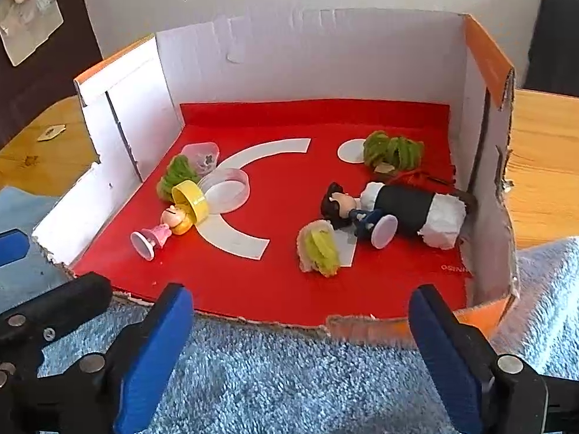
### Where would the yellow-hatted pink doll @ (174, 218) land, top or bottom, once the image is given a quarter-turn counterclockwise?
Bottom

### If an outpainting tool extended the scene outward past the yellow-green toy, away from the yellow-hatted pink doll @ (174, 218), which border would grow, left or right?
Right

